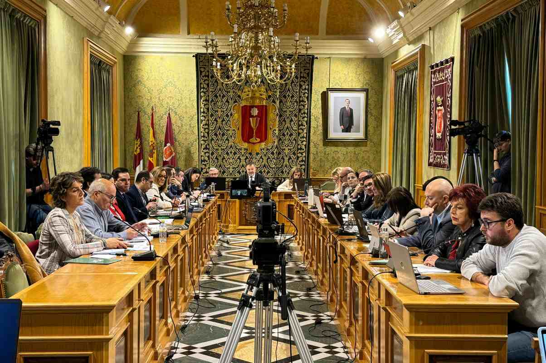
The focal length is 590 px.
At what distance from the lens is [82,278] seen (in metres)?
3.24

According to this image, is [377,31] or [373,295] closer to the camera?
[373,295]

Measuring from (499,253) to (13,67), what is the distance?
230 inches

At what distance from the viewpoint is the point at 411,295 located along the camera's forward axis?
284cm

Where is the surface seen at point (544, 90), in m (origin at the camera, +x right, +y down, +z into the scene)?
(2.60, -0.87, 5.70)

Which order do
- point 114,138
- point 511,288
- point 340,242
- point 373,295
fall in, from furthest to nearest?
point 114,138, point 340,242, point 373,295, point 511,288

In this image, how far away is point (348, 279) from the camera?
4.75 m

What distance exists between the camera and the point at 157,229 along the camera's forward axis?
5395mm

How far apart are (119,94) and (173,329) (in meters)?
8.29

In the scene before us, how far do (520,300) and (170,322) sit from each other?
2848 mm

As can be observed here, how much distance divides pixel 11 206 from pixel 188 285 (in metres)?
2.21

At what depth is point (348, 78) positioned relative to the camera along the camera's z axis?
1273 cm

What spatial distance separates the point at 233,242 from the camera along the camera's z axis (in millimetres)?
10227

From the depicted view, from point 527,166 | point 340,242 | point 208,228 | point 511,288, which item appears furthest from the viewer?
point 208,228

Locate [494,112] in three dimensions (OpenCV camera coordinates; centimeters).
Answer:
(272, -84, 730)

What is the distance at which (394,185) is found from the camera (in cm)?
1148

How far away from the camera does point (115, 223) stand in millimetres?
5711

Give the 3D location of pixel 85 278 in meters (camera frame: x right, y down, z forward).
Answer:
(-1.01, 0.53, 3.22)

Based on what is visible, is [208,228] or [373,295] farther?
[208,228]

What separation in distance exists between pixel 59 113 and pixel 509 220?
6.74 metres

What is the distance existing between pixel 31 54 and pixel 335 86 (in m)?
6.90

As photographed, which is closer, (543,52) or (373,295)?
(373,295)

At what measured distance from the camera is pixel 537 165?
577 centimetres
